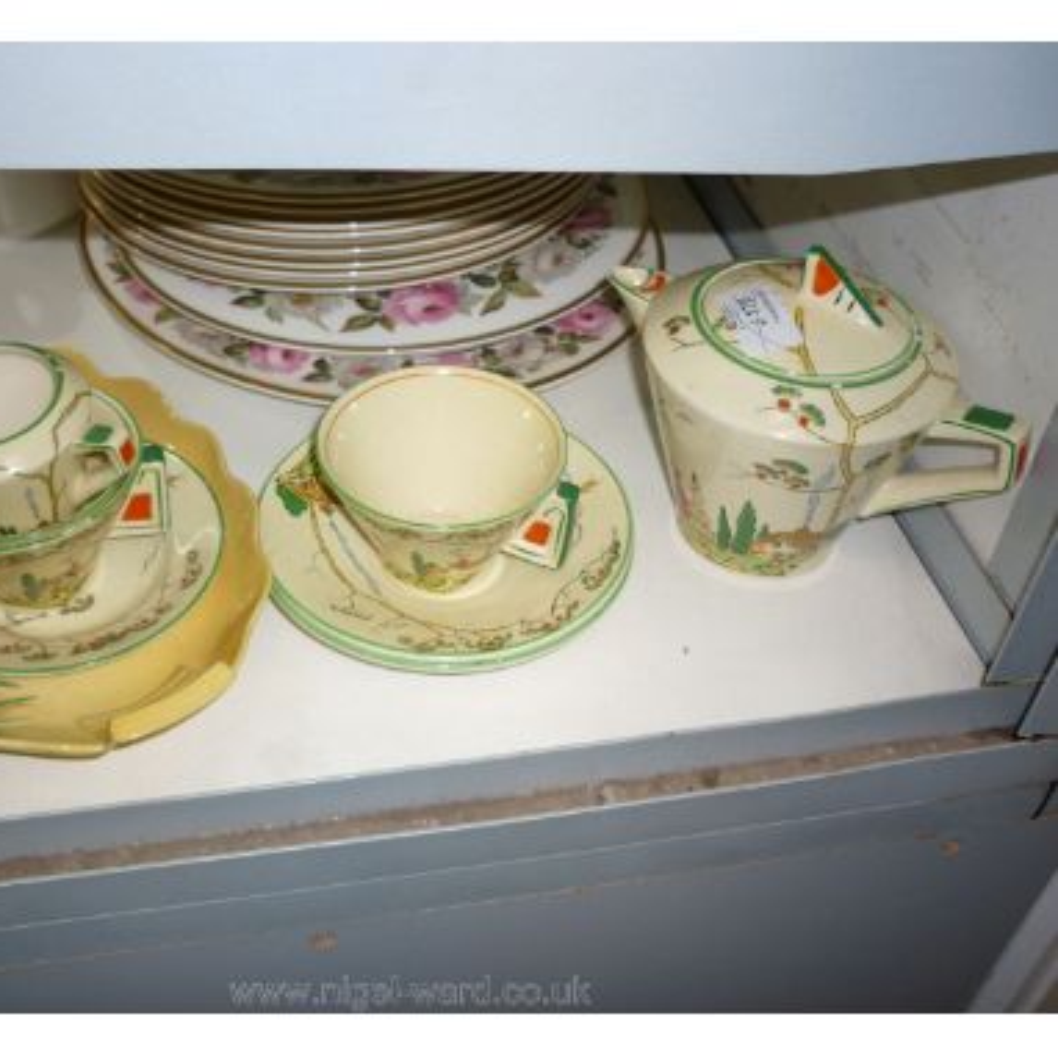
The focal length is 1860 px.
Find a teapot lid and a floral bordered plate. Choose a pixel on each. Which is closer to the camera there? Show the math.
Teapot lid: at (807, 322), depth ≈ 75.6 cm
Floral bordered plate: at (344, 372), depth ≈ 87.8 cm
Depths: 75.6 < 87.8
Closer to the camera: teapot lid
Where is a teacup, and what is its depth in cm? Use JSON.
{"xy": [29, 552], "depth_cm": 75.5}
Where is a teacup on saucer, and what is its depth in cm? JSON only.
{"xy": [438, 621], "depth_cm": 79.9}
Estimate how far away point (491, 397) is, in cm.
81.7
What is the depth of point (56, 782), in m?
0.752
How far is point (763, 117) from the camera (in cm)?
61.9
